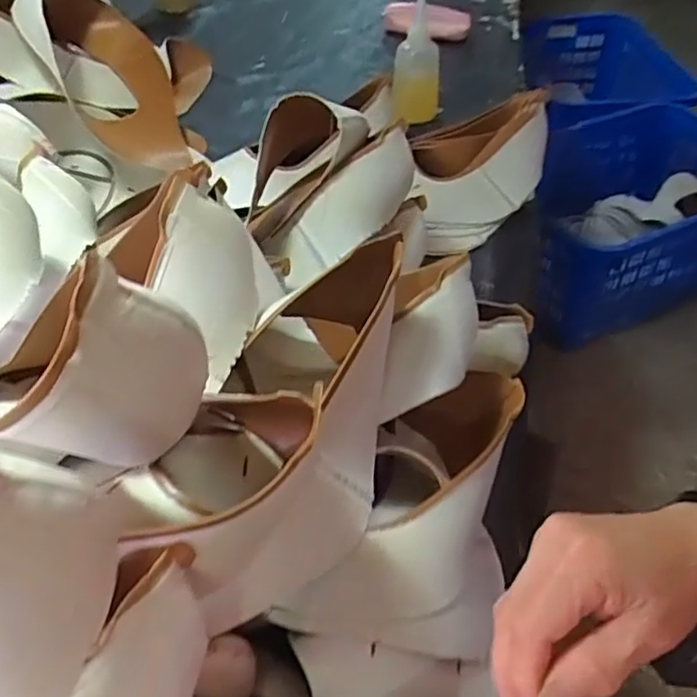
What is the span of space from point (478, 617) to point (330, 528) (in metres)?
0.112

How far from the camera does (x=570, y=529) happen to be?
0.277 meters

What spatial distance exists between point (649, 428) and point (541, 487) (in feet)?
0.839

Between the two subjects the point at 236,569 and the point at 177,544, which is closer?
the point at 177,544

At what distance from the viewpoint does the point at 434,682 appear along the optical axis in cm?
35.9

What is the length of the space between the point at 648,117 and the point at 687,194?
0.626 feet

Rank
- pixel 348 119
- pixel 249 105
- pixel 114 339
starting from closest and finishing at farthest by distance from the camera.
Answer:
pixel 114 339 < pixel 348 119 < pixel 249 105

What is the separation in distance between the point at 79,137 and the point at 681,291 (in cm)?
129.7

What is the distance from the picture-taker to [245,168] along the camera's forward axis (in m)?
0.684

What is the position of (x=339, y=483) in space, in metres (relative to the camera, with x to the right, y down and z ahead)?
(-0.005, 0.078, 0.376)

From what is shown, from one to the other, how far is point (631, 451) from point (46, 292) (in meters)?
1.197

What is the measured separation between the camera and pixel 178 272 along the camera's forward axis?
366 mm

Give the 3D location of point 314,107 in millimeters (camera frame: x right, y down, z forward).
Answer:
(-27, -193, 524)

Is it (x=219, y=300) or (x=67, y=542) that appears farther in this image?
(x=219, y=300)

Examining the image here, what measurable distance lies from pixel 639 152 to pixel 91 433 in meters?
1.468

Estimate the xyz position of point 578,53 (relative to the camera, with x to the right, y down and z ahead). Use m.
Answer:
(0.535, -0.686, 1.518)

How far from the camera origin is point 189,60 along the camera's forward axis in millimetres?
846

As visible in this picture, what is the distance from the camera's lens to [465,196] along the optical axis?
27.39 inches

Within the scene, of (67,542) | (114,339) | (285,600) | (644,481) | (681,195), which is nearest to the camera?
(67,542)

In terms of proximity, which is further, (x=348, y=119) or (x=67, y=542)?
(x=348, y=119)

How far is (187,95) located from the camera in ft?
2.865

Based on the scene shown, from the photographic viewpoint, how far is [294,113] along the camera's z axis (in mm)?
531

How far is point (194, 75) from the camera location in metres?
0.856
